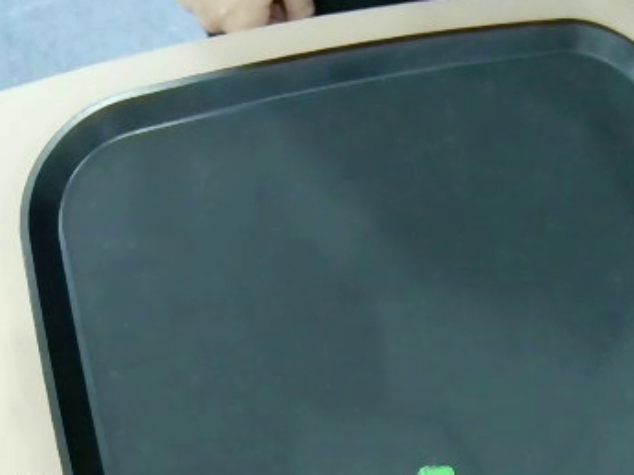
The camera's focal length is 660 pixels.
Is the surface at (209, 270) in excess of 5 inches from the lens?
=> yep
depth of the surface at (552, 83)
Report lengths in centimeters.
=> 33.0
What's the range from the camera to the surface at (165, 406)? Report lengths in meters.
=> 0.256
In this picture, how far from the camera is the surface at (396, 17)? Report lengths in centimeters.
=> 33.9
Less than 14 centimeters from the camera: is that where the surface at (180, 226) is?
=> nope
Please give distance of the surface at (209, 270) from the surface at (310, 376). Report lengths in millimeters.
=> 62
